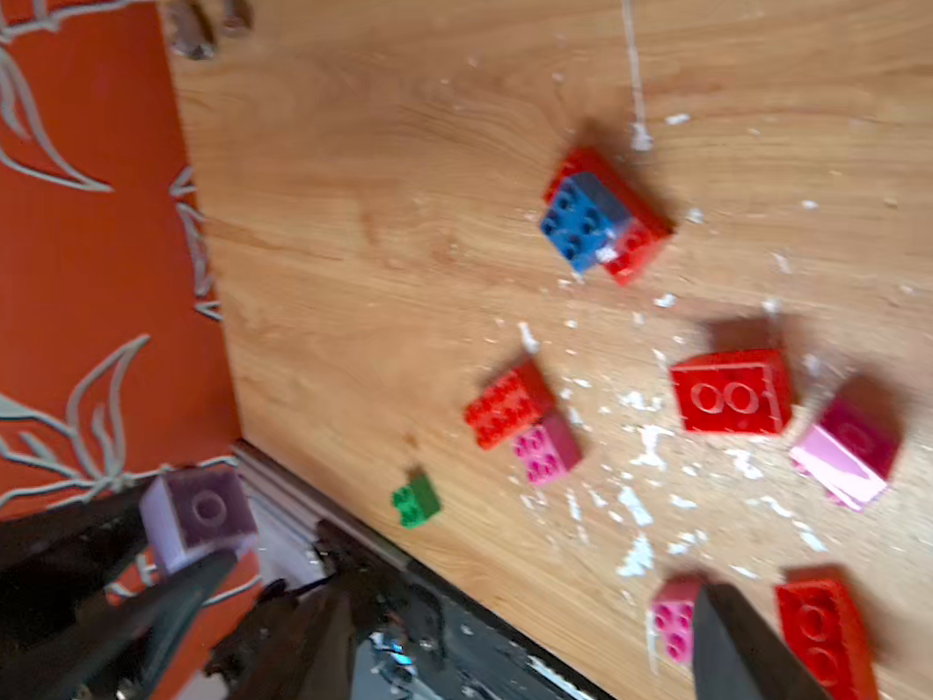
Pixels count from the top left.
[request] Does the blue brick at (588, 220) lie left or right of the jaws?
[reply] right
[request] Figure out whether the lilac lego brick at (196, 513) lies left or right of the hand.
[reply] left
[request] What depth would a depth sensor at the camera report for the blue brick at (588, 220), in mm? Just the number.
[reply] 274
